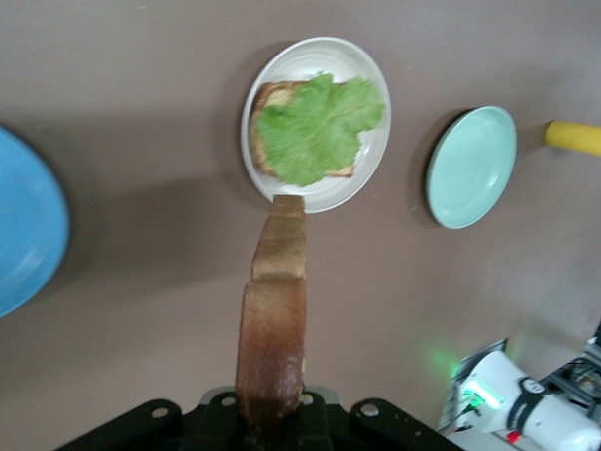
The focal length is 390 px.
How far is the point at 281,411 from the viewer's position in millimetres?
108

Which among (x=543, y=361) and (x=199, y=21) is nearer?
(x=199, y=21)

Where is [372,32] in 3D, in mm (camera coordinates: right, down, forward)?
(88, -235, 465)

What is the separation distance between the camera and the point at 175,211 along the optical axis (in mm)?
420

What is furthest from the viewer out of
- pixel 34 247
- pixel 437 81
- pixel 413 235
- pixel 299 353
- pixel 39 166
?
pixel 413 235

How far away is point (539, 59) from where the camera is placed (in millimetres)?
648

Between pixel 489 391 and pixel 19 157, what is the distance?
3.358 ft

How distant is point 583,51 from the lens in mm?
705

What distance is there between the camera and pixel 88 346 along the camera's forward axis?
0.42m

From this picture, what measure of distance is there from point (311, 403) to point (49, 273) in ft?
1.10

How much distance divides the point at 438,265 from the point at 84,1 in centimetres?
64.6

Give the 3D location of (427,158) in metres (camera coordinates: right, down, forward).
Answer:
(0.197, -0.105, 0.596)

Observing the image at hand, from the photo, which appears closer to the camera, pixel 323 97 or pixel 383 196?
pixel 323 97

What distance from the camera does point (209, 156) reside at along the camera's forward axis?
1.367 ft

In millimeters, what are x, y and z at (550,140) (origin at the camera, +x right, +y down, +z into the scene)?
(485, -165, 737)

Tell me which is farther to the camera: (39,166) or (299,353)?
(39,166)

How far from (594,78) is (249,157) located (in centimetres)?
75.3

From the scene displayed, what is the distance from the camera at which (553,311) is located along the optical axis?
1.11m

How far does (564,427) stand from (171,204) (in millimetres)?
928

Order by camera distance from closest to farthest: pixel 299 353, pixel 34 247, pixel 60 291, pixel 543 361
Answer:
pixel 299 353
pixel 34 247
pixel 60 291
pixel 543 361

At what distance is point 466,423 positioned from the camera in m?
1.00

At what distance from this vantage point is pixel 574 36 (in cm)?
67.4

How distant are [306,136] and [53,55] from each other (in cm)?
24.2
